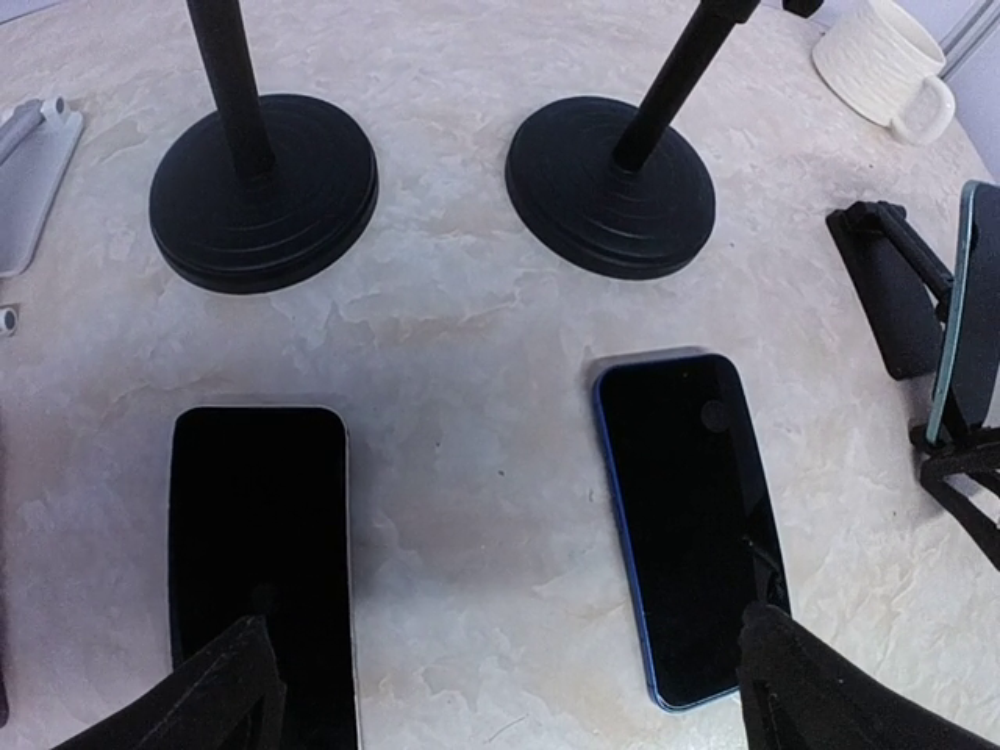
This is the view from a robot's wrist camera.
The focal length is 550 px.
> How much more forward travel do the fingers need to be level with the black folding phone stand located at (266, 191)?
approximately 170 mm
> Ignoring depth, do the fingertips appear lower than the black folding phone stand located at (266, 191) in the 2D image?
yes
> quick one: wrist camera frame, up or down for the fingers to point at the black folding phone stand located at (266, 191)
up
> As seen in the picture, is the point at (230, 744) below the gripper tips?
yes
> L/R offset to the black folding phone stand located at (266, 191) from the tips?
103 mm to the left
